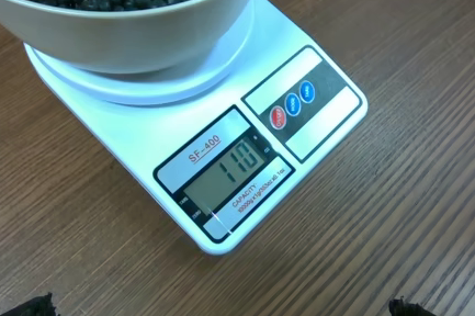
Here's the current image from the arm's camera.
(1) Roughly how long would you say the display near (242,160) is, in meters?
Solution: 0.050 meters.
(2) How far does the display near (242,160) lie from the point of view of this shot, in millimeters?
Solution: 213 millimeters.
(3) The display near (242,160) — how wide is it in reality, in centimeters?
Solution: 1.9 centimeters.
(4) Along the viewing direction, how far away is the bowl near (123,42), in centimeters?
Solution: 14.6 centimeters.
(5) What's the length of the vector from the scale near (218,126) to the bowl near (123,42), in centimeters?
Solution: 8.1 centimeters.
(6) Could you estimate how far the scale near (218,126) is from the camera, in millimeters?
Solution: 214 millimeters.
